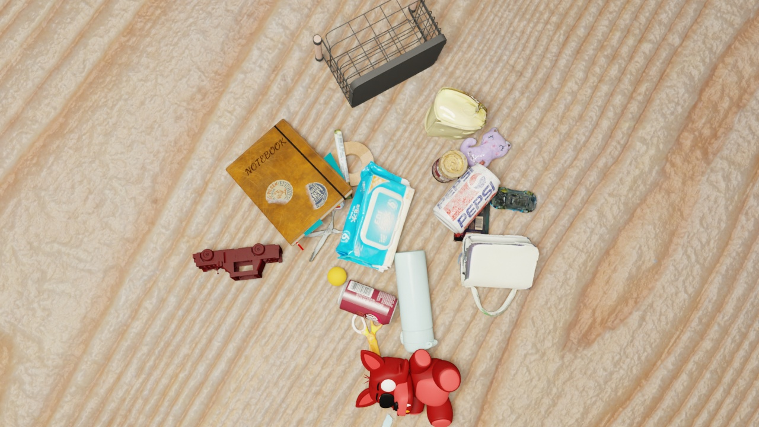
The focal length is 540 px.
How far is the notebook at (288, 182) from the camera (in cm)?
109.2
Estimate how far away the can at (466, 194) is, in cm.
111.6
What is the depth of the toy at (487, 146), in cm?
116.3
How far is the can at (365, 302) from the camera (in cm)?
111.0
